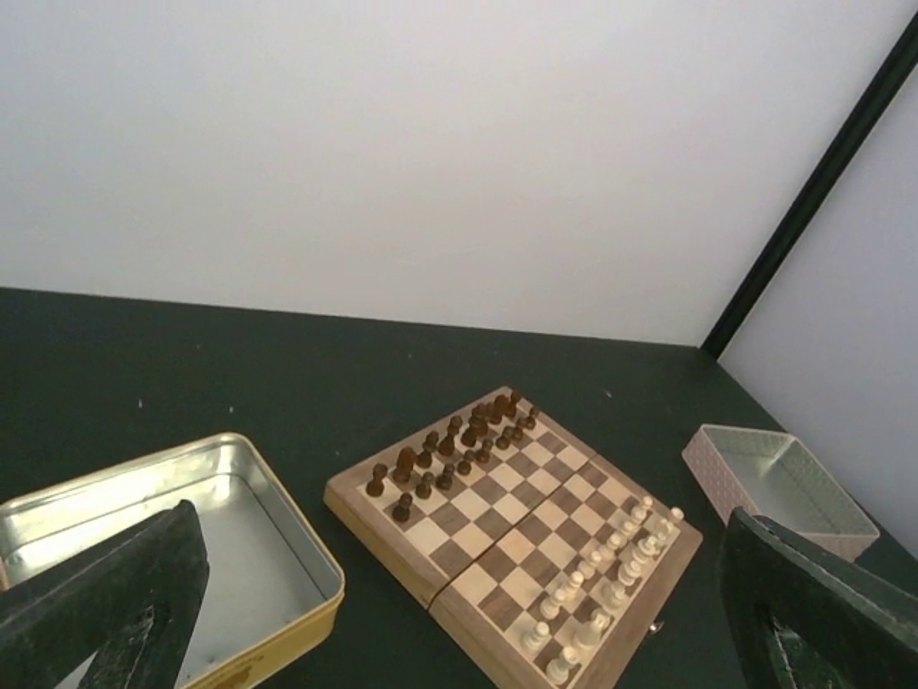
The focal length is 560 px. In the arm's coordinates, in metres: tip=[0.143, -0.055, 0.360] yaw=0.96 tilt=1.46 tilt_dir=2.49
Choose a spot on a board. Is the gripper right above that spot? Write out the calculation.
Board: pixel (482, 549)
Spot straight below the gripper: below the image
Error right in the image ≈ 0.114 m
Error up in the image ≈ 0.268 m
Image right, in the arm's axes = (cos(yaw), sin(yaw)) = (cos(0.96), sin(0.96)) = (0.574, 0.819)
Image up, in the arm's axes = (-sin(yaw), cos(yaw)) = (-0.819, 0.574)
Move = error right × image right + error up × image up = 0.114 × (0.574, 0.819) + 0.268 × (-0.819, 0.574) = (-0.154, 0.247) m
Target = tip + move = (0.143, -0.055) + (-0.154, 0.247) = (-0.011, 0.192) m
Length of the move = √((-0.154)² + 0.247²) = 0.291 m
Lined up (within 0.02 m)? 0.291 ≥ 0.02, so no
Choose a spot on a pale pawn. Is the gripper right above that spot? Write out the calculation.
Pale pawn: pixel (560, 668)
Spot straight below the gripper: below the image
Error right in the image ≈ 0.172 m
Error up in the image ≈ 0.166 m
Image right, in the arm's axes = (cos(yaw), sin(yaw)) = (cos(0.96), sin(0.96)) = (0.574, 0.819)
Image up, in the arm's axes = (-sin(yaw), cos(yaw)) = (-0.819, 0.574)
Move = error right × image right + error up × image up = 0.172 × (0.574, 0.819) + 0.166 × (-0.819, 0.574) = (-0.037, 0.236) m
Target = tip + move = (0.143, -0.055) + (-0.037, 0.236) = (0.106, 0.181) m
Length of the move = √((-0.037)² + 0.236²) = 0.239 m
Lined up (within 0.02 m)? 0.239 ≥ 0.02, so no
